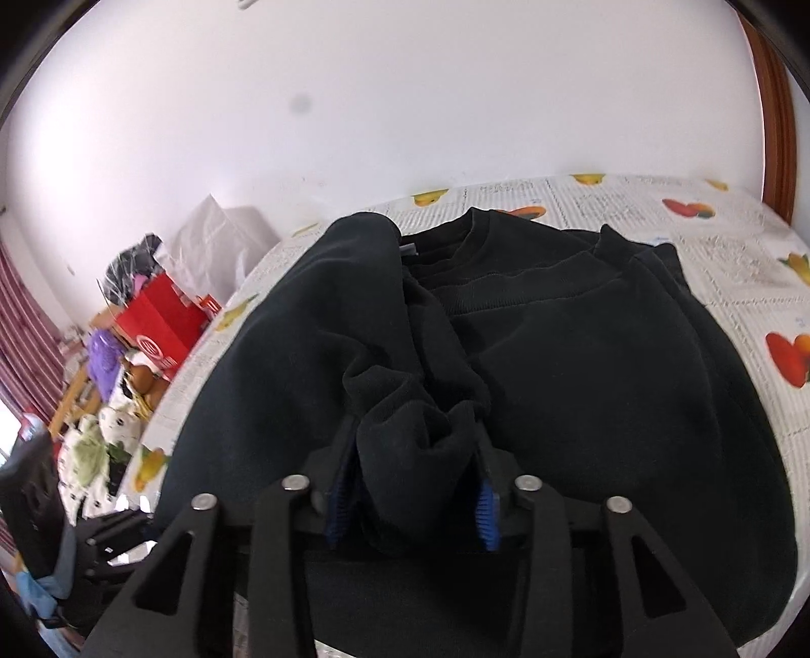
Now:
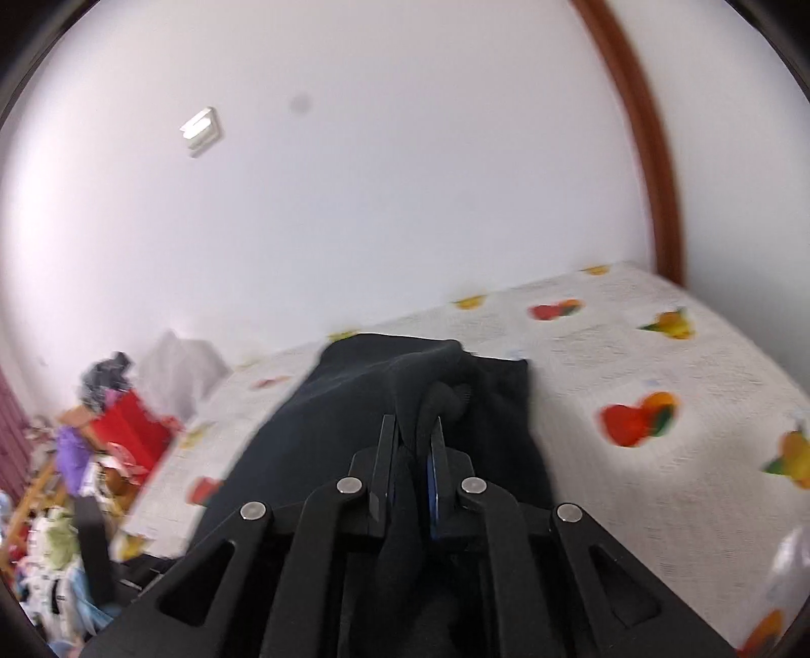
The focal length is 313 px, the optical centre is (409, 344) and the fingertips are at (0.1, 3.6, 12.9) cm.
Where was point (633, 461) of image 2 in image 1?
[801, 404]
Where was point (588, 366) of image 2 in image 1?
[743, 280]
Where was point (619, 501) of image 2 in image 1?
[794, 446]
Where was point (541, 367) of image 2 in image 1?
[696, 265]
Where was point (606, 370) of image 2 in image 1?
[760, 292]
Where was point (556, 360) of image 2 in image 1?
[708, 262]
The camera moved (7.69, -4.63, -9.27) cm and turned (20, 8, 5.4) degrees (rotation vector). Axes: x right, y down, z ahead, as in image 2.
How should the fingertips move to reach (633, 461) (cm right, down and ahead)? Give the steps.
Match in image 1: (801, 404)
Lens distortion: too large to triangulate
Estimated depth ≈ 18.2 cm
Right of the camera ≈ 17.2 cm
Down from the camera ≈ 9.0 cm
From the fingertips = (right, down, depth) − fingertips = (17.2, 9.0, 18.2) − (0.1, 3.6, 12.9) = (17.1, 5.4, 5.3) cm
Between the fingers? no
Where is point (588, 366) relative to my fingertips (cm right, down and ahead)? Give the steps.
Match in image 1: (743, 280)
Lens distortion: too large to triangulate
Estimated depth ≈ 29.2 cm
Right of the camera ≈ 19.0 cm
Down from the camera ≈ 2.4 cm
From the fingertips = (right, down, depth) − fingertips = (19.0, 2.4, 29.2) − (0.1, 3.6, 12.9) = (18.9, -1.2, 16.3) cm
Between the fingers? no
